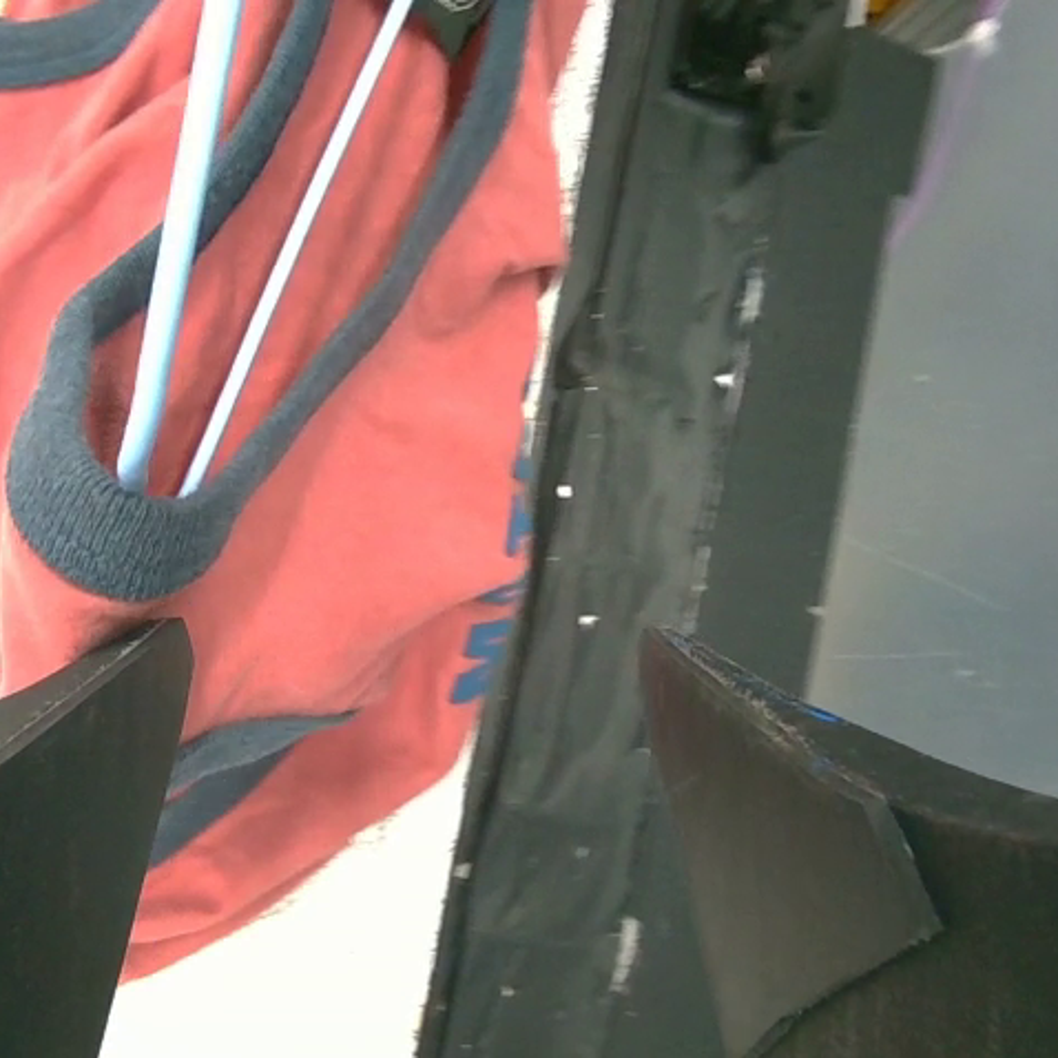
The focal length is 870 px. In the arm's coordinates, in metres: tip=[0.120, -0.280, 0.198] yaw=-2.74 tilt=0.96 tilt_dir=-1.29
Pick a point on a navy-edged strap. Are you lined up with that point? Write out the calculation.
Navy-edged strap: at (118, 543)
Where the gripper would land if it went straight down: (365, 630)
Error right in the image ≈ -0.047 m
Error up in the image ≈ 0.015 m
Image right, in the arm's axes = (cos(yaw), sin(yaw)) = (cos(-2.74), sin(-2.74)) = (-0.920, -0.391)
Image up, in the arm's axes = (-sin(yaw), cos(yaw)) = (0.391, -0.920)
Move = error right × image right + error up × image up = -0.047 × (-0.920, -0.391) + 0.015 × (0.391, -0.920) = (0.049, 0.005) m
Target = tip + move = (0.120, -0.280) + (0.049, 0.005) = (0.169, -0.275) m
Distance to move = √(0.049² + 0.005²) = 0.049 m
Lined up (within 0.02 m)? 0.049 ≥ 0.02, so no
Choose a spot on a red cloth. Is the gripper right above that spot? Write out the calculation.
Red cloth: at (339, 603)
Where the gripper would land if it went straight down: (365, 630)
Error right in the image ≈ -0.008 m
Error up in the image ≈ 0.007 m
Image right, in the arm's axes = (cos(yaw), sin(yaw)) = (cos(-2.74), sin(-2.74)) = (-0.920, -0.391)
Image up, in the arm's axes = (-sin(yaw), cos(yaw)) = (0.391, -0.920)
Move = error right × image right + error up × image up = -0.008 × (-0.920, -0.391) + 0.007 × (0.391, -0.920) = (0.010, -0.003) m
Target = tip + move = (0.120, -0.280) + (0.010, -0.003) = (0.130, -0.283) m
Distance to move = √(0.010² + (-0.003)²) = 0.010 m
Lined up (within 0.02 m)? 0.010 < 0.02, so yes
